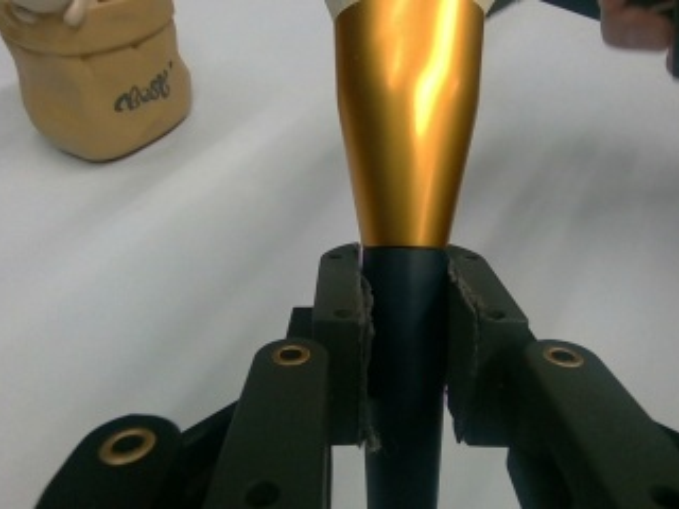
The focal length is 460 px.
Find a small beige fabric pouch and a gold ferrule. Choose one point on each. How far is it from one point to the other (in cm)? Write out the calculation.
Small beige fabric pouch: at (105, 75), depth: about 21.3 cm
Gold ferrule: at (410, 41), depth: about 7.5 cm
Offset in the image plane: about 13.6 cm
Depth offset = 21.3 - 7.5 = 13.8 cm
Distance = sqrt(offset in the image plane^2 + depth offset^2) = sqrt(13.6^2 + 13.8^2) = 19.4 cm
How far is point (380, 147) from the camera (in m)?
0.076
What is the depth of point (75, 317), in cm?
19.3
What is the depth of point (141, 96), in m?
0.232
